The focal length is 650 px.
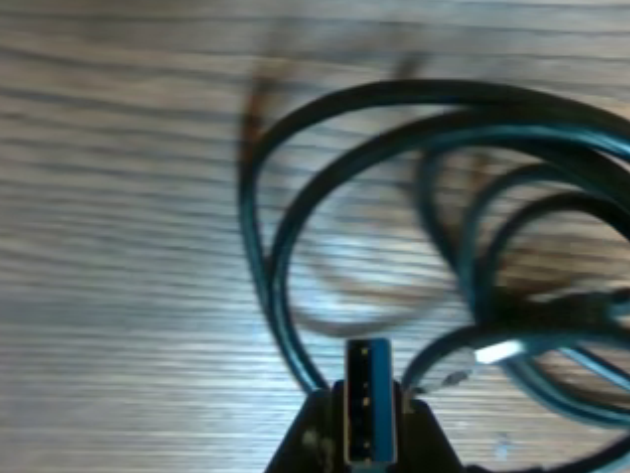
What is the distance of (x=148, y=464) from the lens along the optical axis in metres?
0.220

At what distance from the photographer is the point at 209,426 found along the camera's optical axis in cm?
21.2

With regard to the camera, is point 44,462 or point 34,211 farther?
point 44,462

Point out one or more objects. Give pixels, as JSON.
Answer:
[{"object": "coil", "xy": [617, 167]}]

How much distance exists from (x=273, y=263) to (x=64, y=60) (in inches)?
2.75

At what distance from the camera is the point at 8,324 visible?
187mm

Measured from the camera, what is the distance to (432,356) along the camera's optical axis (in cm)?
19.5

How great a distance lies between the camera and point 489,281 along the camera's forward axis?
18.4cm

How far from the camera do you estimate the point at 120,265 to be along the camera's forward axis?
177 millimetres

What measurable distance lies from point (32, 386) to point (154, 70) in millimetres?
106

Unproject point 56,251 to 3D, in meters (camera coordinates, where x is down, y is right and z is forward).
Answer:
(0.004, -0.066, 0.174)

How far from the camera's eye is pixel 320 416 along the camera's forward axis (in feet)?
0.281

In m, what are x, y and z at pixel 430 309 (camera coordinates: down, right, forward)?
(0.021, 0.034, 0.190)

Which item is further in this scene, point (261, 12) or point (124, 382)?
point (124, 382)

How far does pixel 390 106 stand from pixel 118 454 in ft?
0.469

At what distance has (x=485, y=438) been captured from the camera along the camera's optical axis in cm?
22.2

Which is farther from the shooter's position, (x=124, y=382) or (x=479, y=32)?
(x=124, y=382)

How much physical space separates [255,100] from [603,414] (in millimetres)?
157
